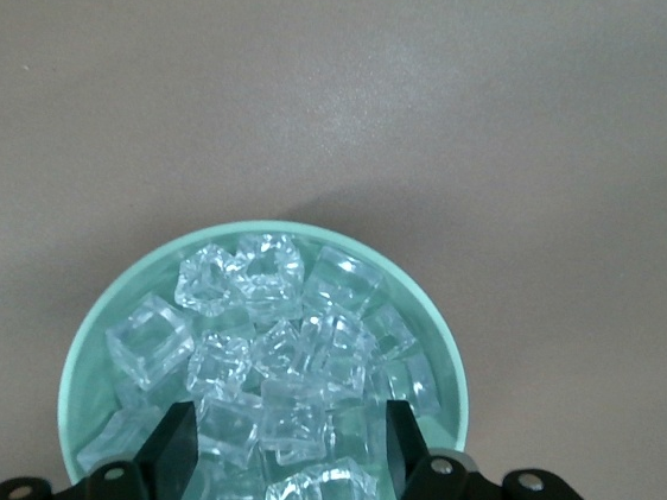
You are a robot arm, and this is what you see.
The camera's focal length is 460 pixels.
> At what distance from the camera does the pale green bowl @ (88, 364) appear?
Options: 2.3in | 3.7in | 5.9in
5.9in
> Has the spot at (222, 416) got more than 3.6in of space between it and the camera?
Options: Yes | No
Yes
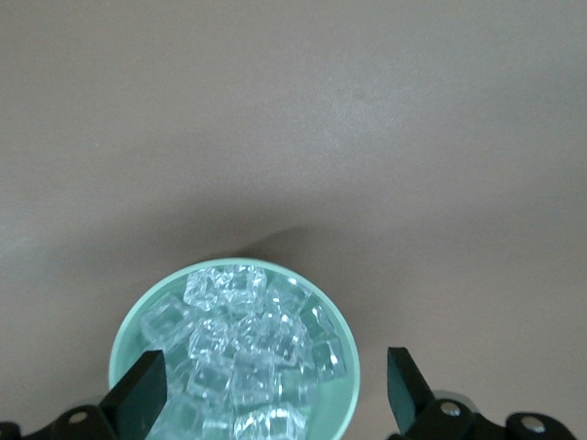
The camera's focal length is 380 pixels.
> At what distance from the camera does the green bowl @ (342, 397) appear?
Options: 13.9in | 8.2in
8.2in
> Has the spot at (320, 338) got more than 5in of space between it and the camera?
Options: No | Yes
Yes
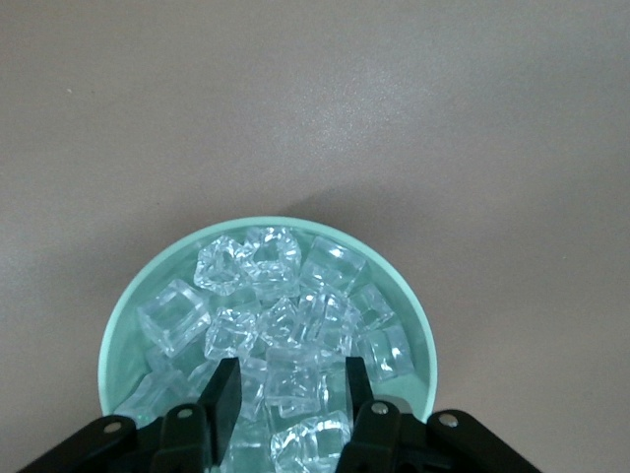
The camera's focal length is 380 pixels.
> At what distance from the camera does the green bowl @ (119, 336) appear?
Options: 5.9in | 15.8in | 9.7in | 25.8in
5.9in
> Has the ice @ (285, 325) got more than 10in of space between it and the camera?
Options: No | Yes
No
